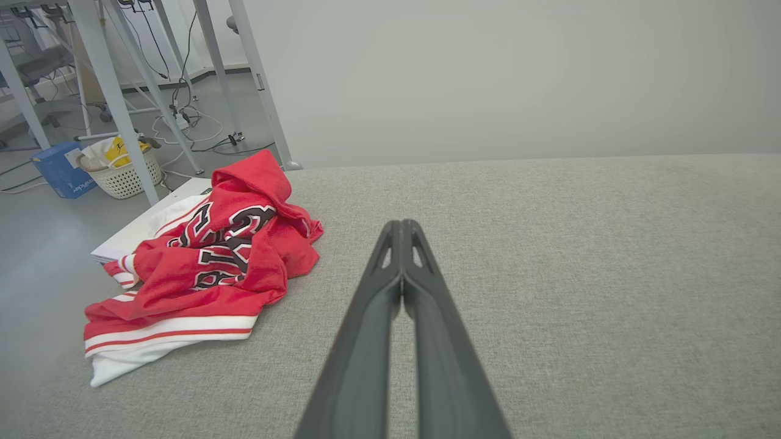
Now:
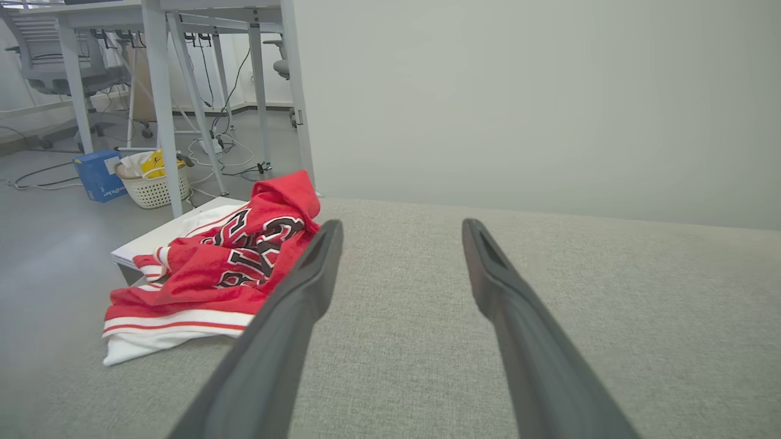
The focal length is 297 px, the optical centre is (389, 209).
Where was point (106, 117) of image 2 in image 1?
[57, 106]
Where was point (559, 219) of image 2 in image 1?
[546, 165]
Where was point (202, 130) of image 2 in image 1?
[161, 106]
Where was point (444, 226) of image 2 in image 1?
[428, 188]
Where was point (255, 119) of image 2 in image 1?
[218, 86]
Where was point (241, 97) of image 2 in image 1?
[199, 62]
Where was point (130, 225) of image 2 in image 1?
[108, 218]
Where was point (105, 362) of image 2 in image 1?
[92, 383]
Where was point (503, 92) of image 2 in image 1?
[478, 29]
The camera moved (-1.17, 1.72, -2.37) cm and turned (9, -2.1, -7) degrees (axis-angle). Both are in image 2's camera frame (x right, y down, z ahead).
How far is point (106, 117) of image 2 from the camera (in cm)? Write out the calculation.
Match in image 1: (57, 106)
Lens distortion: too large to triangulate
Estimated depth ~ 219.3 cm
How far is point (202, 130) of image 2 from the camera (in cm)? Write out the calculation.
Match in image 1: (161, 106)
Lens distortion: small
Without the rotation = (161, 106) rotated by (-9, 2.1, 7) degrees = (198, 134)
Disparity in x = 198 - 202 = -4 px, too small to triangulate
Estimated depth ~ 123.8 cm
